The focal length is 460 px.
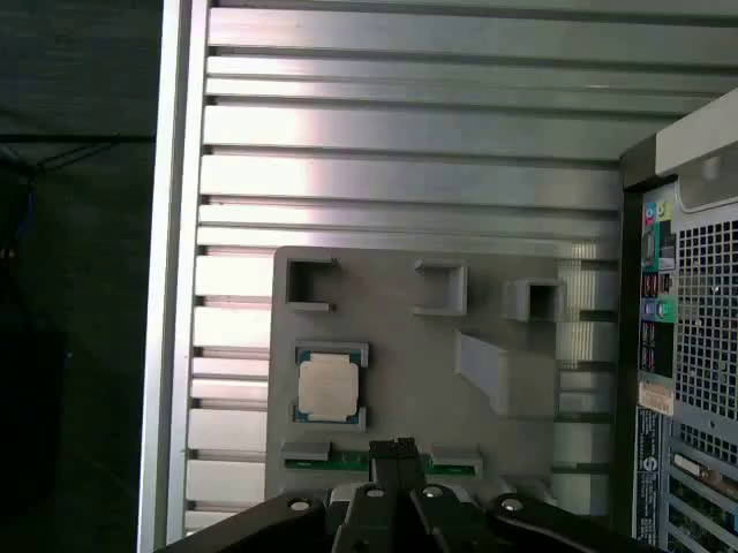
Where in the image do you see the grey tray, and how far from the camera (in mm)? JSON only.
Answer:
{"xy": [392, 304], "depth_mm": 350}

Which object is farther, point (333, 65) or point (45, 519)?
point (45, 519)

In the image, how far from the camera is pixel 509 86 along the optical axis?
1.186 feet

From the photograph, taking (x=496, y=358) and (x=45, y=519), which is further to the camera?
(x=45, y=519)

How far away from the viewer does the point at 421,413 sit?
0.348 metres

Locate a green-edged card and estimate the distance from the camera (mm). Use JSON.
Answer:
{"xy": [452, 467], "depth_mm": 327}

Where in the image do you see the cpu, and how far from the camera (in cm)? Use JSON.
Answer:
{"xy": [329, 386], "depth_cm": 33.4}

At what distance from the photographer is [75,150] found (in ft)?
3.630

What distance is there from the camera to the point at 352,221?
0.360 metres

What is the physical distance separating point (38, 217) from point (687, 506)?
146.3 cm

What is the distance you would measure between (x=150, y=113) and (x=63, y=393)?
0.779 meters

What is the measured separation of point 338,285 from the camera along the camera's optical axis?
1.153ft

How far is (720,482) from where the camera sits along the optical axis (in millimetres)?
273

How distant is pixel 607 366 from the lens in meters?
0.356

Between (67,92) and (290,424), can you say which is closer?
(290,424)

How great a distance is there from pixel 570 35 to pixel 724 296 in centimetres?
23.5

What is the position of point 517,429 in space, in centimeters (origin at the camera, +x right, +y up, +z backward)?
(11.5, -11.3, -34.8)

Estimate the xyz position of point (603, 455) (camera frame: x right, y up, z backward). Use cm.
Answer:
(18.5, -13.7, -35.5)

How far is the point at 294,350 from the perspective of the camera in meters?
0.337

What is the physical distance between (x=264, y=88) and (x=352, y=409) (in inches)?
10.19
